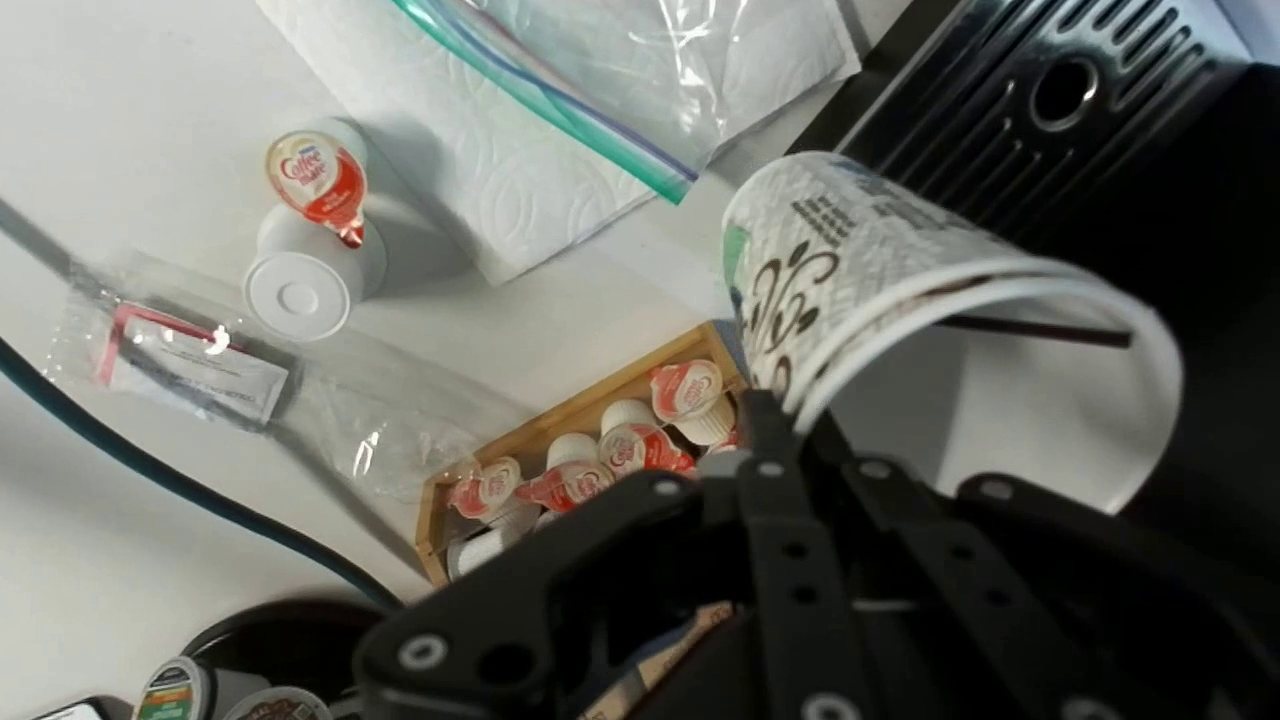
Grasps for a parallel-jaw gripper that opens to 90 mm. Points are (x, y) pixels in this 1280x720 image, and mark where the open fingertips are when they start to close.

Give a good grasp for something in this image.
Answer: [[235, 217], [399, 223]]

